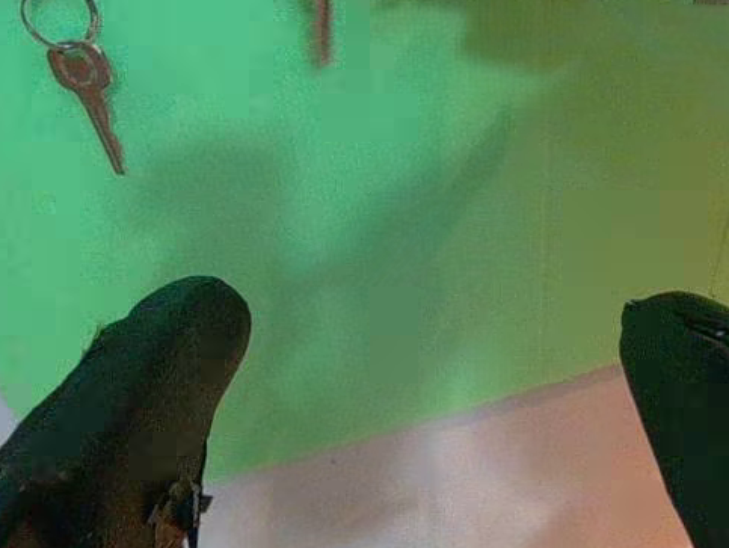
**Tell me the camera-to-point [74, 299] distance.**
0.264 m

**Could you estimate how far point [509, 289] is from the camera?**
0.317 m

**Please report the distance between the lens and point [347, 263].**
0.285 m

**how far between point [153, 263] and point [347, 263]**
0.085 m

